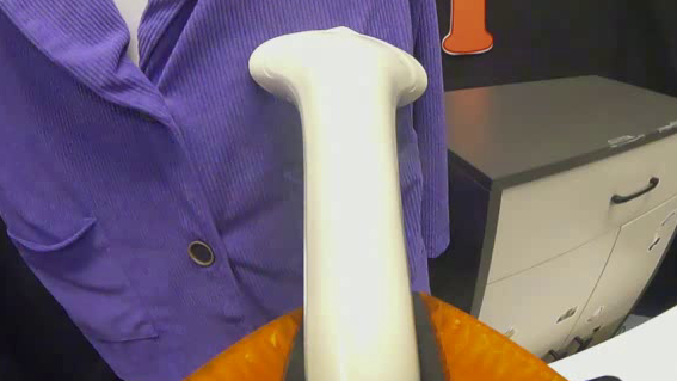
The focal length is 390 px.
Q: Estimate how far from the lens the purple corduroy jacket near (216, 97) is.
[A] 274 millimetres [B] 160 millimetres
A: A
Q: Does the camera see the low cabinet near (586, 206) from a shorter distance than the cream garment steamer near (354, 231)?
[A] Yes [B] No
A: B
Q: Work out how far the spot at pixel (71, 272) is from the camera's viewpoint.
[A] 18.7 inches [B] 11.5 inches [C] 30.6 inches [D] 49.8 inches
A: B
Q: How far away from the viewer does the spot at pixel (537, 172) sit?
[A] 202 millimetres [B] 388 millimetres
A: B
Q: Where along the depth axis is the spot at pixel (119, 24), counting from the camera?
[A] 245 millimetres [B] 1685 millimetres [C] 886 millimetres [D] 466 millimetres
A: A
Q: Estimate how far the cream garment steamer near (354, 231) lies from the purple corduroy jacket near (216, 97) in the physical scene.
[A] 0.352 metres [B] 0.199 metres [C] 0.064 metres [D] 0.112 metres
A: B
